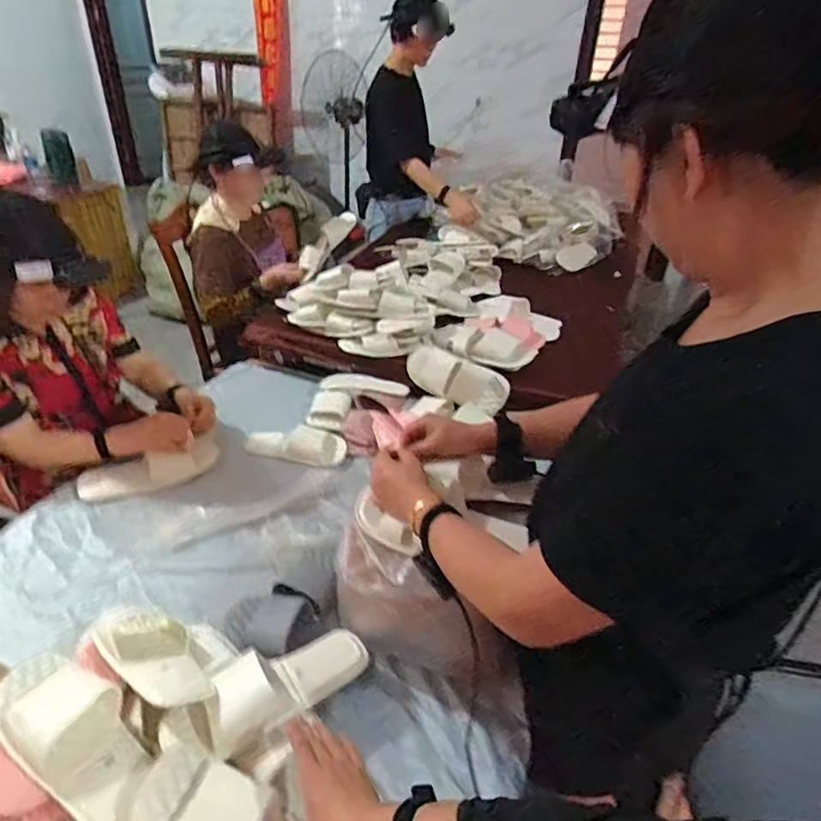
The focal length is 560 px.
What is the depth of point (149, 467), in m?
1.112
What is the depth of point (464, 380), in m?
1.317
